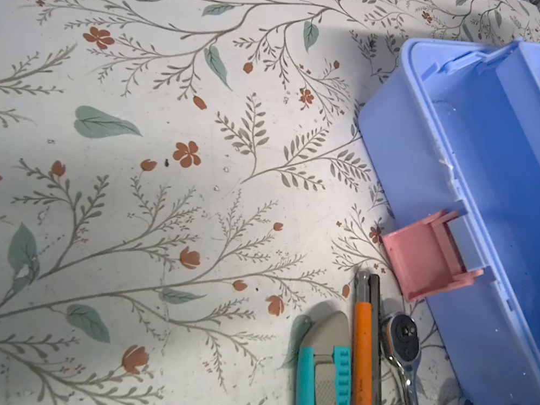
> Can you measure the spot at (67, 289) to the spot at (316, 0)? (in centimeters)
28.8 centimeters
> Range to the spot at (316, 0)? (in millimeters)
331 millimeters
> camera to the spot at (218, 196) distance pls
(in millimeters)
230 millimeters
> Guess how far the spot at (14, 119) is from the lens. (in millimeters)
204 millimeters
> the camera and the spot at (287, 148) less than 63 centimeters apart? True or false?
true
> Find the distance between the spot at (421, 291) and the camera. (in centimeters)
24.6 centimeters
